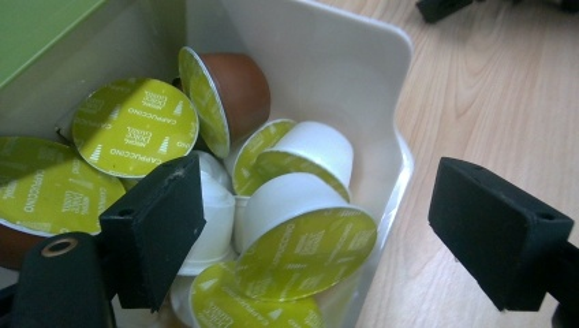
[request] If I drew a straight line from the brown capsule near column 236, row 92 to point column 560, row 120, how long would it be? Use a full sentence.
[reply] Between the brown capsule near column 236, row 92 and point column 560, row 120, the distance is 23.5cm.
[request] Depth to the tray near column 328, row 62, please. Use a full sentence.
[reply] The estimated depth of the tray near column 328, row 62 from the camera is 13.5cm.
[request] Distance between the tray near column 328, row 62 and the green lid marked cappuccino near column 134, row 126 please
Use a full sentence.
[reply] The segment joining the tray near column 328, row 62 and the green lid marked cappuccino near column 134, row 126 has a length of 9.4cm.
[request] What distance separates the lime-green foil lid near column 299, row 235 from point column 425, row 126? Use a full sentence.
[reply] A straight line from the lime-green foil lid near column 299, row 235 to point column 425, row 126 would be 16.1cm long.
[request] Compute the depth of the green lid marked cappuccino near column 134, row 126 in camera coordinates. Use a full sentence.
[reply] By my estimate, the green lid marked cappuccino near column 134, row 126 is 13.6cm from the camera.
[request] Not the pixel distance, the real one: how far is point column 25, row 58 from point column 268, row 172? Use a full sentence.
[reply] Between point column 25, row 58 and point column 268, row 172, the distance is 9.8cm.
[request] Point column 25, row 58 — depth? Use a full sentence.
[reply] Looking through the camera, point column 25, row 58 is about 8.2cm away.
